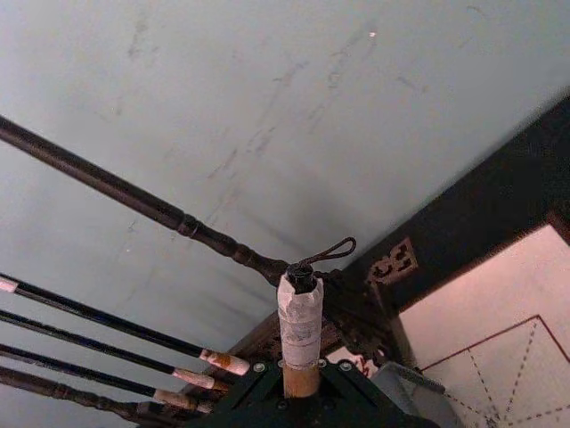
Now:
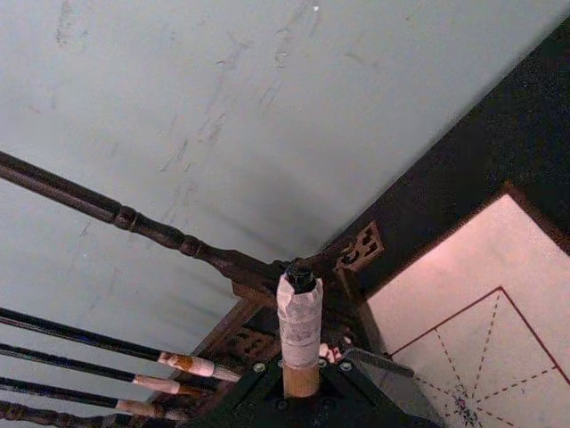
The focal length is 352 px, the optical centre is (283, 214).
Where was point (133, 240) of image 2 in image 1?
[174, 239]
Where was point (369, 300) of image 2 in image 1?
[401, 315]
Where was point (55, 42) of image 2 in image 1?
[127, 55]
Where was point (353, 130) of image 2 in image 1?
[395, 149]
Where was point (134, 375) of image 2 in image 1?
[174, 368]
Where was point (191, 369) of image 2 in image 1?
[228, 367]
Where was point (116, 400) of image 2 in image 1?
[153, 390]
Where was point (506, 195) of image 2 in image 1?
[548, 225]
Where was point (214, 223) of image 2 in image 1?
[252, 228]
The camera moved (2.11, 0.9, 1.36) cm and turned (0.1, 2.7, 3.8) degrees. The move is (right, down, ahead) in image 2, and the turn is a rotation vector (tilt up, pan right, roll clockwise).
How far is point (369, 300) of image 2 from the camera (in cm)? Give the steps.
Match in image 1: (401, 315)
Lens distortion: small
With the camera's turn undone = (401, 315) rotated by (-0.1, -2.7, -3.8) degrees = (389, 307)
Shift in x = 389 - 369 = 20 px
Pixels from centre = 389 - 283 = 106 px
Depth = (focal length * move right - pixels from centre * move ahead) / shift = (352 * 2.11 - 106 * 1.36) / 20 = (742.72 - 144.16) / 20 = 598.56 / 20 = 29.9 cm
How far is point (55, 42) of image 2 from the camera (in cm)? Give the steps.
Match in image 1: (127, 55)
Lens distortion: small
With the camera's turn undone = (127, 55) rotated by (-0.1, -2.7, -3.8) degrees = (96, 64)
Shift in x = 96 - 55 = 41 px
Pixels from centre = 96 - 283 = -187 px
Depth = (focal length * move right - pixels from centre * move ahead) / shift = (352 * 2.11 - (-187) * 1.36) / 41 = (742.72 - (-254.32)) / 41 = 997.04 / 41 = 24.3 cm
